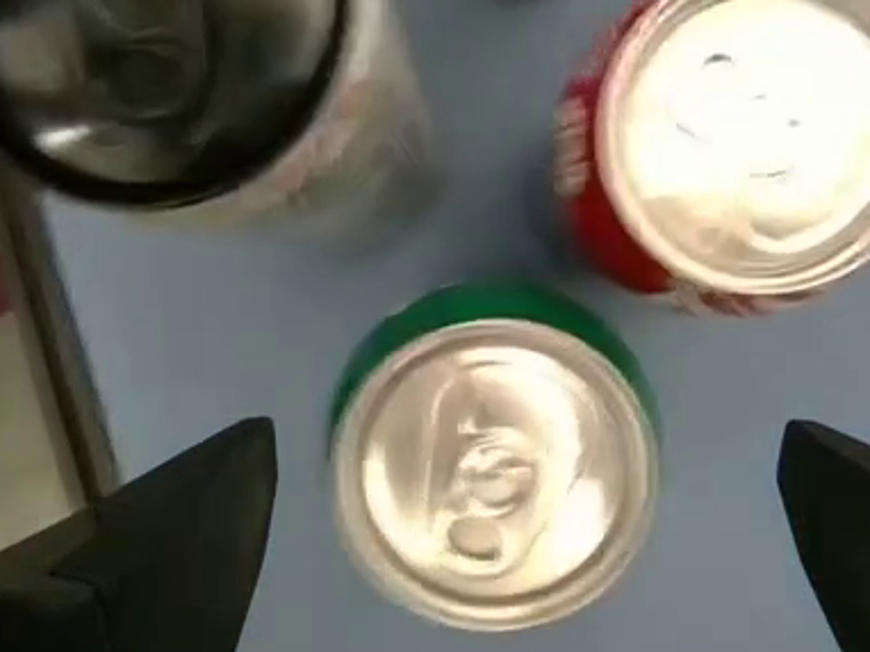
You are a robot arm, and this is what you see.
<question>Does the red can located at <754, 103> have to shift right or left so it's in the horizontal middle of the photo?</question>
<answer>left</answer>
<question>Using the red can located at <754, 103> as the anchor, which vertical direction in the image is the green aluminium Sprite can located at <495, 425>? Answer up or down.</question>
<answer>down</answer>
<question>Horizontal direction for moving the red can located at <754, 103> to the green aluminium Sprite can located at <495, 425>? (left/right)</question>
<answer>left</answer>
